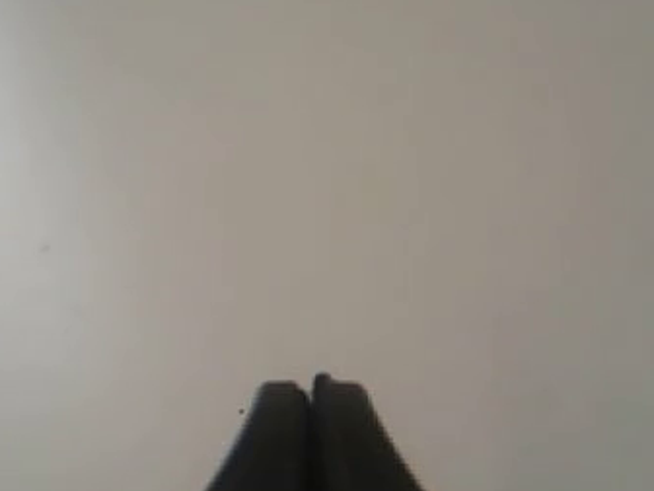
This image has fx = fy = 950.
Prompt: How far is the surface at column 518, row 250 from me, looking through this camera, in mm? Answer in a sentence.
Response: The z-distance from the camera to the surface at column 518, row 250 is 270 mm.

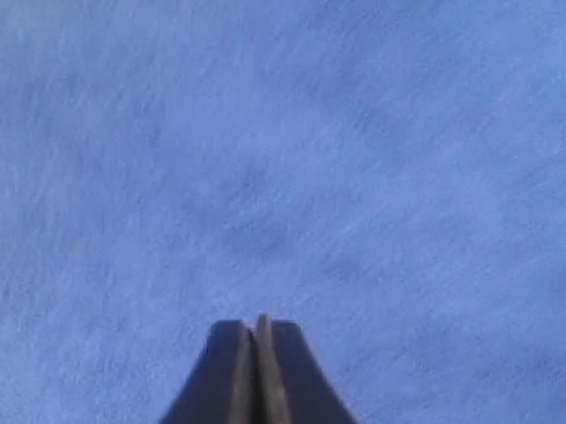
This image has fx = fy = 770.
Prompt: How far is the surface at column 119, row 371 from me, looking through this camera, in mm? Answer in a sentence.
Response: The z-distance from the camera to the surface at column 119, row 371 is 157 mm.

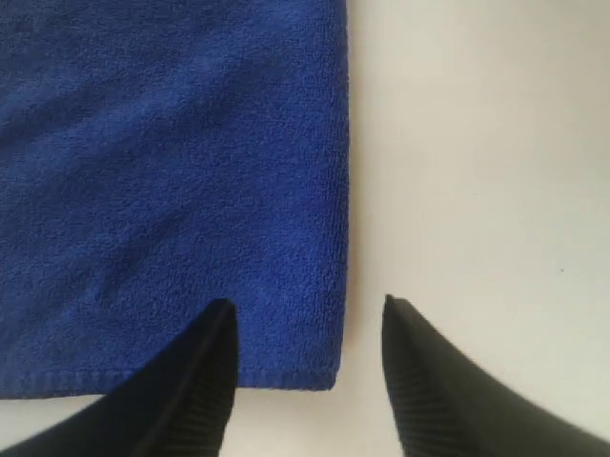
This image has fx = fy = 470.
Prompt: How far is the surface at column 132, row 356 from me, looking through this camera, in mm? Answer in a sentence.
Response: The z-distance from the camera to the surface at column 132, row 356 is 163 mm.

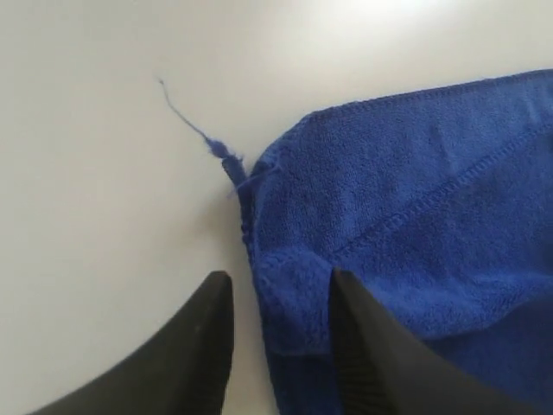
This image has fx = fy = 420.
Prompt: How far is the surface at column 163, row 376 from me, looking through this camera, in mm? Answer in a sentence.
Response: The z-distance from the camera to the surface at column 163, row 376 is 73 mm.

